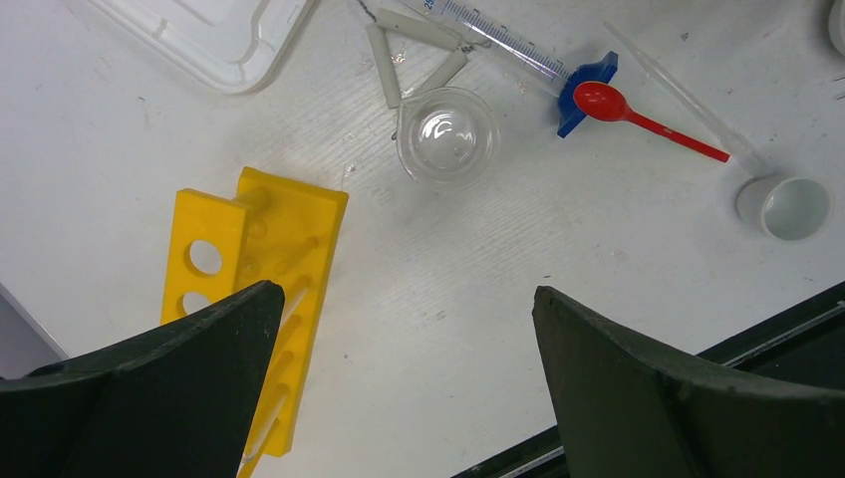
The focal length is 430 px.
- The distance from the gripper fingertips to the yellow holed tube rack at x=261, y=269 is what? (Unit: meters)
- approx. 0.208 meters
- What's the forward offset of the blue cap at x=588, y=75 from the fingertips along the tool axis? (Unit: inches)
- approx. 6.2 inches
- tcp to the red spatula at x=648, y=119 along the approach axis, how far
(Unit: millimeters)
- approx. 147 millimeters
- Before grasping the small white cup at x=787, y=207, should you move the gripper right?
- yes
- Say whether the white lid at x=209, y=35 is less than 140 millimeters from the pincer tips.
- no
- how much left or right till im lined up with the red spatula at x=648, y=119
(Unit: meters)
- right 0.145 meters
